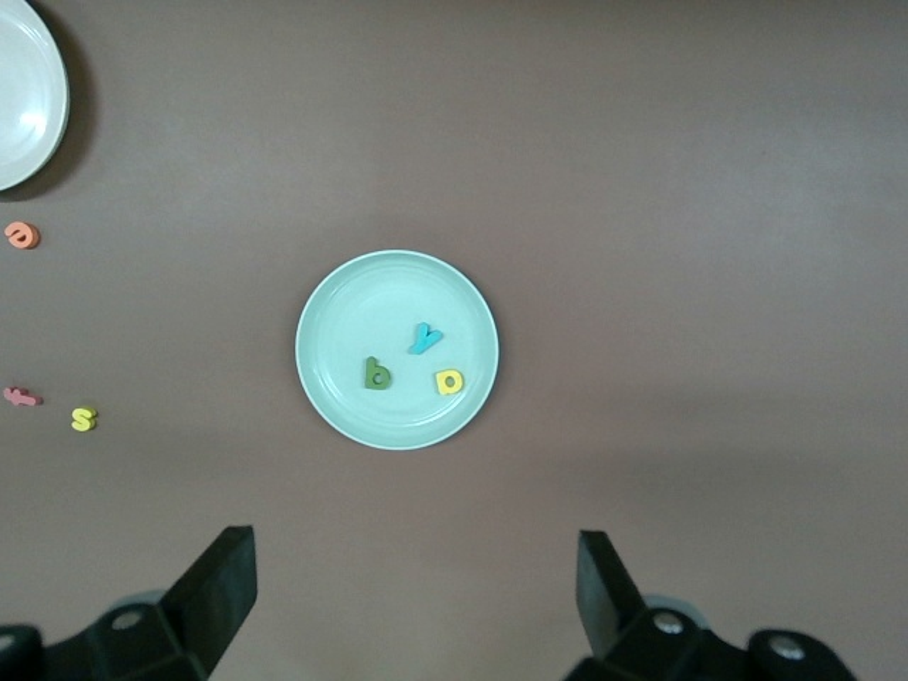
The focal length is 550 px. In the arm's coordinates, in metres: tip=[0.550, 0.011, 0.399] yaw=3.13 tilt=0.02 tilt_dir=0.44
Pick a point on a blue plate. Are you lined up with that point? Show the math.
Blue plate: at (395, 334)
Where the gripper would land: (449, 353)
Error right in the image ≈ -0.054 m
Error up in the image ≈ 0.020 m
Image right, in the arm's axes = (cos(yaw), sin(yaw)) = (cos(3.13), sin(3.13)) = (-1.000, 0.012)
Image up, in the arm's axes = (-sin(yaw), cos(yaw)) = (-0.012, -1.000)
Move = error right · image right + error up · image up = -0.054 · (-1.000, 0.012) + 0.020 · (-0.012, -1.000) = (0.054, -0.021) m
New position = tip + move = (0.550, 0.011) + (0.054, -0.021) = (0.604, -0.010) m
Distance to move = √(0.054² + (-0.021)²) = 0.058 m
Lined up (within 0.02 m)? 0.058 ≥ 0.02, so no
